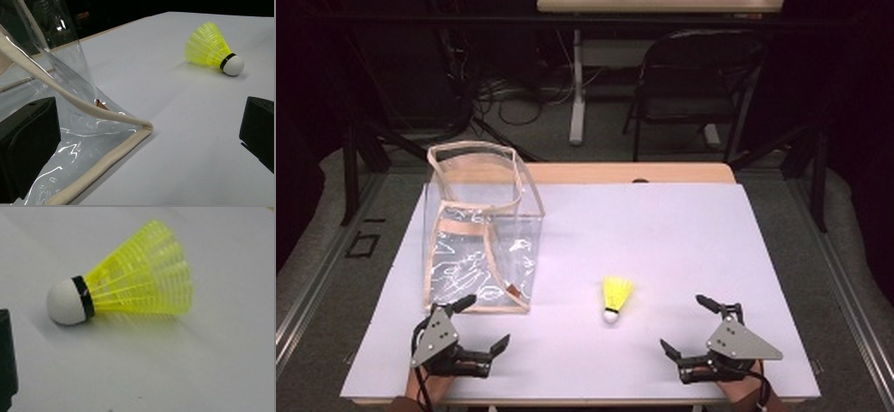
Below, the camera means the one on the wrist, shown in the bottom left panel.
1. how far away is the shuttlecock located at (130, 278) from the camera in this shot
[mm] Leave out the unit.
211
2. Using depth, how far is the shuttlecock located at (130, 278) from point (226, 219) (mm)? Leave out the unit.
247
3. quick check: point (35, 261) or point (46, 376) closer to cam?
point (46, 376)
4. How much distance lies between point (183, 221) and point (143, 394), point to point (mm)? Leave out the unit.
241
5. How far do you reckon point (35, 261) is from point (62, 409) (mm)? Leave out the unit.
131
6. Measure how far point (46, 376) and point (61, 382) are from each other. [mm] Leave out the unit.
9
